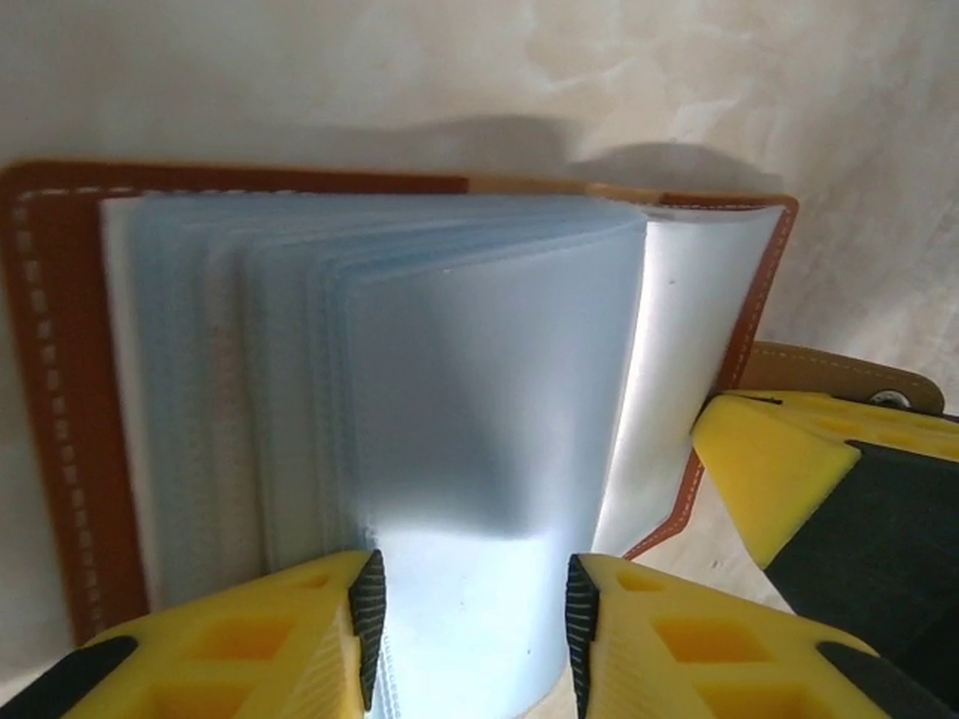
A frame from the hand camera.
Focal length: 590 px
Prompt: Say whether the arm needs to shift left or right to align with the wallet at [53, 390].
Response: left

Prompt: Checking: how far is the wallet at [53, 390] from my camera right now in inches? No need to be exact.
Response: 3 inches

